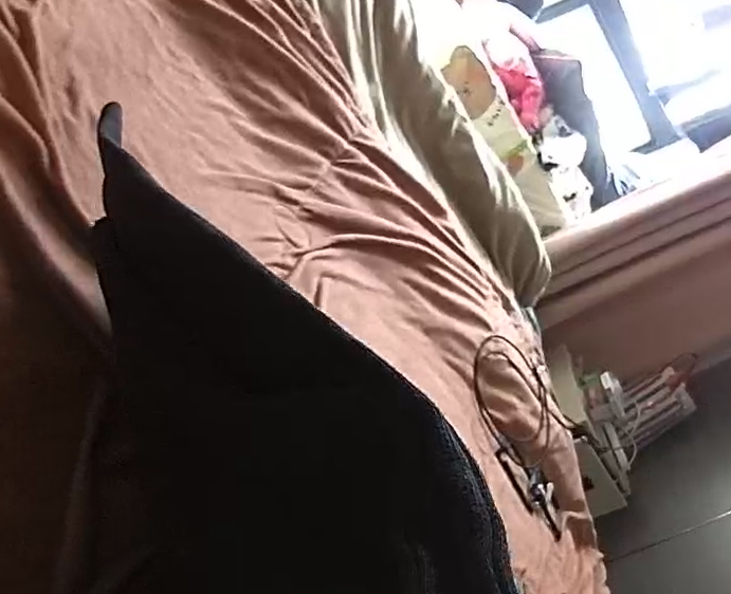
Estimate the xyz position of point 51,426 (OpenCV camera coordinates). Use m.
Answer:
(-0.147, 0.052, 0.275)

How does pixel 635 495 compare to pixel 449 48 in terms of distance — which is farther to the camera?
pixel 635 495

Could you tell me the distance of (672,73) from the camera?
7.003 feet

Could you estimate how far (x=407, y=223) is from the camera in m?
0.895

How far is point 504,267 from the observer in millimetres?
1370

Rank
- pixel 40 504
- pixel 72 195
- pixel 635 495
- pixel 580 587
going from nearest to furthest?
pixel 40 504, pixel 72 195, pixel 580 587, pixel 635 495

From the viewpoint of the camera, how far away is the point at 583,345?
1970 mm

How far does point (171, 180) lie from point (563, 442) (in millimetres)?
805

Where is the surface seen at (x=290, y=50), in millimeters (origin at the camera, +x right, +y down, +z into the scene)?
(-102, -315, 790)

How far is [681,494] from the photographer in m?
1.785

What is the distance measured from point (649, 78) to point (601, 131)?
1.391 feet

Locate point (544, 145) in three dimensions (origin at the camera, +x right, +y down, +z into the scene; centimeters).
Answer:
(50.7, -46.2, 185.8)

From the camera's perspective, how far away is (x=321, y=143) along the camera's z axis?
77.8cm

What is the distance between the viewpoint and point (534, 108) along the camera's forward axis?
180.8cm

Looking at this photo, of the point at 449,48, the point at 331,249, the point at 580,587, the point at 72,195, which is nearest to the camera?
the point at 72,195

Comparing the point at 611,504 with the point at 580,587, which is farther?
the point at 611,504

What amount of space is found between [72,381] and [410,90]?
40.12 inches

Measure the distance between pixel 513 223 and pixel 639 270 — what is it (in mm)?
669

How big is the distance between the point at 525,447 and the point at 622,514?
45.16 inches

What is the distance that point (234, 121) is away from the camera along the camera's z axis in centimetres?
65.1

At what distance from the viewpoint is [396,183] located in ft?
3.081

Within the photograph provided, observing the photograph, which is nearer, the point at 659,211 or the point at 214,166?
the point at 214,166

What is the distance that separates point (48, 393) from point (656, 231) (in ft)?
5.863
